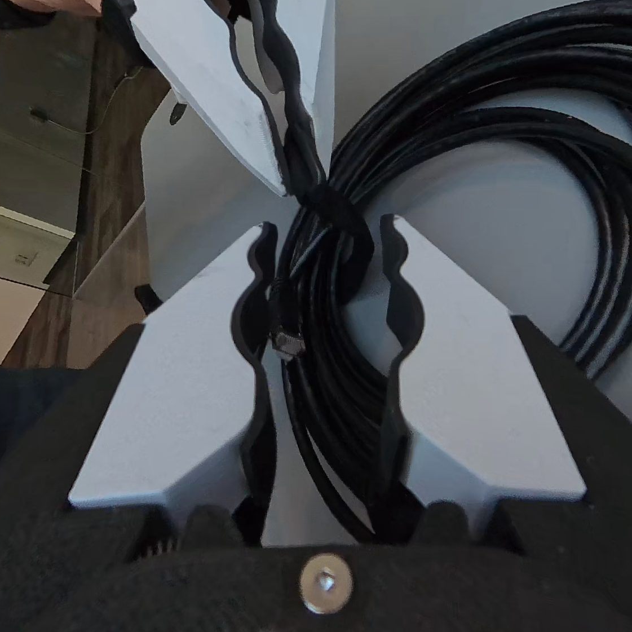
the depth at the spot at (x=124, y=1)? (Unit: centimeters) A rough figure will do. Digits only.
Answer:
12
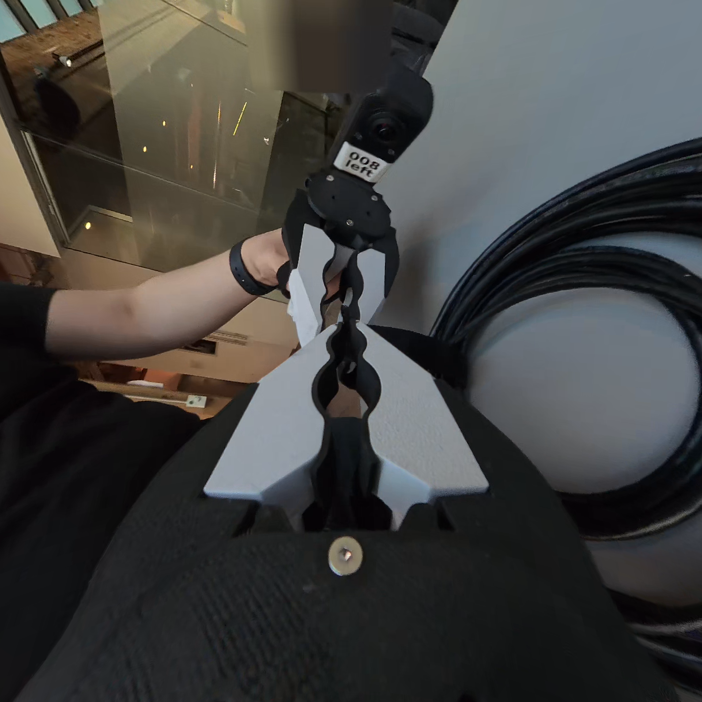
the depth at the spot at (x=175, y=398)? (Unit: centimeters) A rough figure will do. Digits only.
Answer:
217
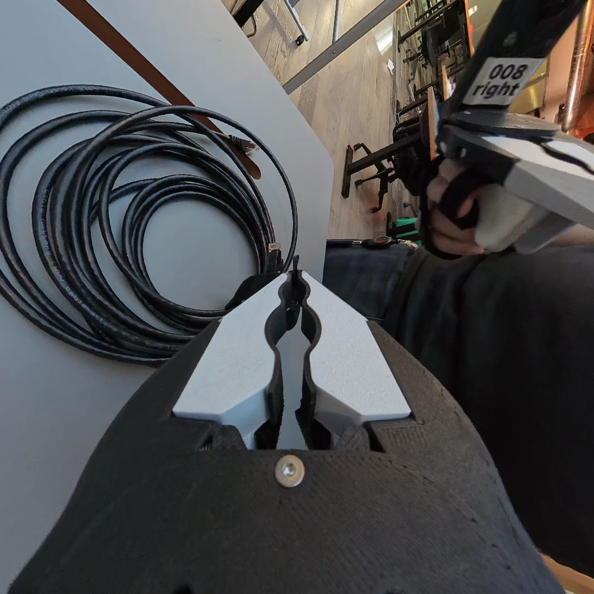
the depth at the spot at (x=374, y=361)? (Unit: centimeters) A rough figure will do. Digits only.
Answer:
8
